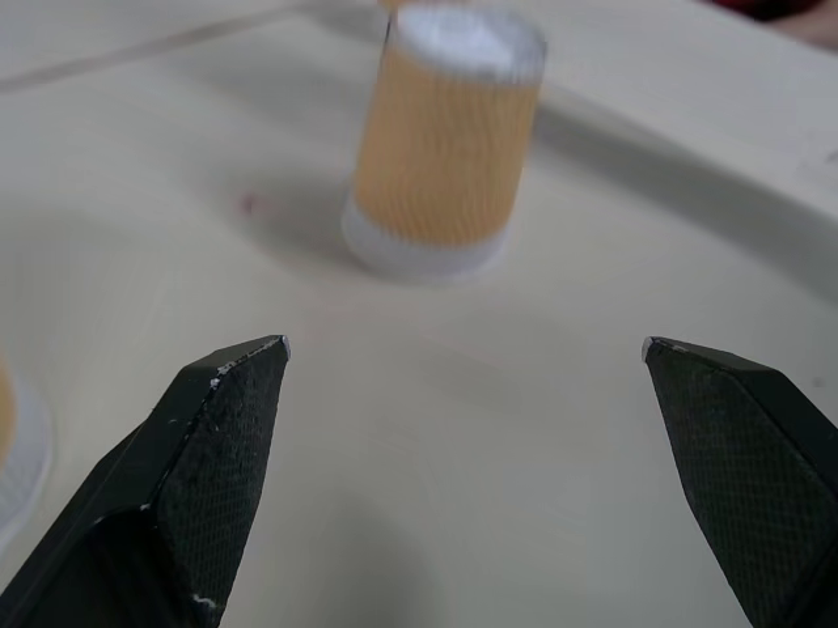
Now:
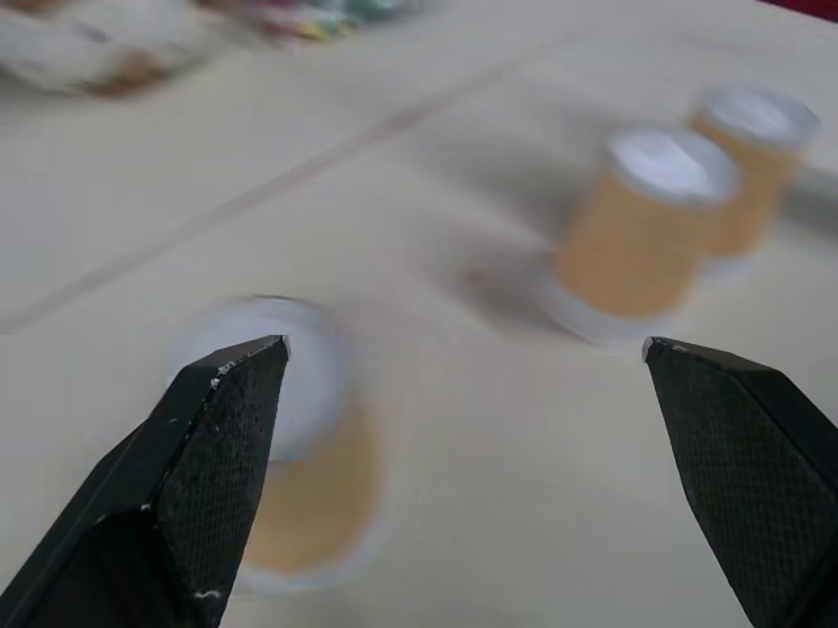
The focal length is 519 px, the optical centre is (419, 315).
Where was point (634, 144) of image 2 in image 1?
[424, 15]
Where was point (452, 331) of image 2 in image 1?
[222, 269]
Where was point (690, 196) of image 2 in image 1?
[492, 78]
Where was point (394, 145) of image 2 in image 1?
[193, 61]
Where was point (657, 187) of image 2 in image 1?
[451, 65]
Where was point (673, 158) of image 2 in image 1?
[475, 36]
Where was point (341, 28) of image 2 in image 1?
out of view
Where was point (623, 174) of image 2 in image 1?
[409, 48]
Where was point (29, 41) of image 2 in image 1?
out of view
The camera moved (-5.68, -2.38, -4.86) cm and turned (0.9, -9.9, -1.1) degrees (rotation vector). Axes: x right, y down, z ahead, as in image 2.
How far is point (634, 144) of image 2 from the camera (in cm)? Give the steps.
Match in image 1: (424, 15)
Lens distortion: small
Without the rotation = (424, 15) rotated by (-0.9, 9.9, 1.1) degrees = (520, 22)
Shift in y = 22 − 144 = -122 px
Pixels from centre = 22 − 315 = -293 px
Depth = (focal length × move down − pixels from centre × move ahead) / shift = (519 × (-2.38) − (-293) × (-4.86)) / (-122) = (-1235.22 − 1423.98) / (-122) = -2659.2 / (-122) = 21.8 cm
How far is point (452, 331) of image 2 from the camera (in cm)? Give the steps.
Match in image 1: (222, 269)
Lens distortion: small
Without the rotation = (222, 269) rotated by (-0.9, 9.9, 1.1) degrees = (320, 276)
Shift in x = 320 − 452 = -132 px
Pixels from centre = 320 − 419 = -99 px
Depth = (focal length × move right − pixels from centre × move ahead) / shift = (519 × (-5.68) − (-99) × (-4.86)) / (-132) = (-2947.92 − 481.14) / (-132) = -3429.06 / (-132) = 26.0 cm
